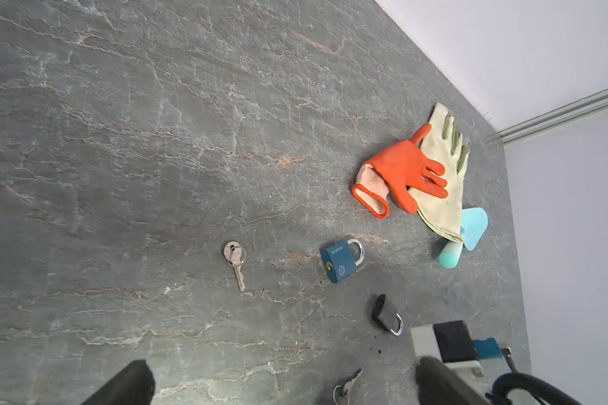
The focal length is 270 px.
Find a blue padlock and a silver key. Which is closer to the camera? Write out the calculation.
Blue padlock: pixel (338, 262), depth ≈ 29.5 cm
Silver key: pixel (235, 262), depth ≈ 24.4 cm
Compare the depths: 24.4 < 29.5
Answer: silver key
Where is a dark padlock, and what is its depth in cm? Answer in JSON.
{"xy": [383, 311], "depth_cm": 32.8}
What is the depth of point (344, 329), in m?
0.303
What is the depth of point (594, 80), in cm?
60.3
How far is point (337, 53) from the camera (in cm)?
38.6
